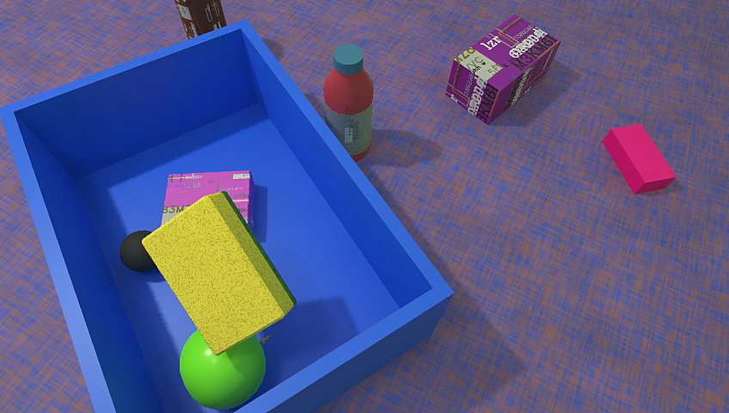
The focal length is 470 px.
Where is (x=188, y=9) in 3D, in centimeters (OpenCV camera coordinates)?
(-21.1, -23.7, 56.5)

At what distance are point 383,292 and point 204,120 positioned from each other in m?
0.314

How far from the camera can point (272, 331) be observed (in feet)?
1.529

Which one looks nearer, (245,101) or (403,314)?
(403,314)

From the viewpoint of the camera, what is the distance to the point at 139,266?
0.468 meters

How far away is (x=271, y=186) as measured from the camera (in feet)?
1.817

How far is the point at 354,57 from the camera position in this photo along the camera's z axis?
46.5 centimetres

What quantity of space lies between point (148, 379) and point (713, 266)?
0.596m

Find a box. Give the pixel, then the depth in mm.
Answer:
[500, 68], 580 mm

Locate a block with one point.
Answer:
(638, 159)

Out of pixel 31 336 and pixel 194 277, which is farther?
pixel 31 336

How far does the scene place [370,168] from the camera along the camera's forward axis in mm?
575

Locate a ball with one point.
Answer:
(136, 252)

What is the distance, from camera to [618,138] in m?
0.576

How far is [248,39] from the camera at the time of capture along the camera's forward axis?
511mm

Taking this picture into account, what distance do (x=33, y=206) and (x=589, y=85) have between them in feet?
2.197

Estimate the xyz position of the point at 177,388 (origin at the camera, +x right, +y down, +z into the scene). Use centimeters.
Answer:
(-17.4, 16.9, 43.7)

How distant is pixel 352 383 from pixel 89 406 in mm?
241

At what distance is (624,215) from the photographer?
1.802 ft

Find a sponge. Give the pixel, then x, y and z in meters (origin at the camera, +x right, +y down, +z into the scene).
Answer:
[219, 272], at (-0.108, 0.049, 0.350)

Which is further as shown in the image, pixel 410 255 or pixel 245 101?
pixel 245 101
